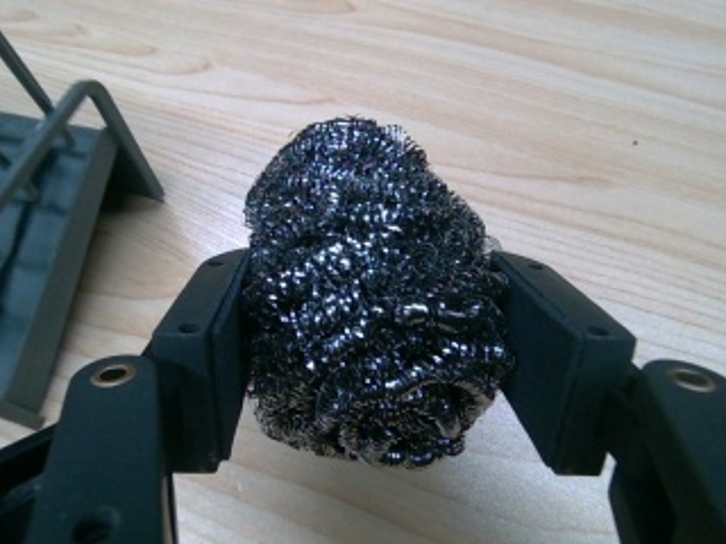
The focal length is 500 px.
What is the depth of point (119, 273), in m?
0.18
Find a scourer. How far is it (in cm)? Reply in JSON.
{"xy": [375, 286], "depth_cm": 7.7}
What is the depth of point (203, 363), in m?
0.07
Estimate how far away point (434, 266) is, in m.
0.08
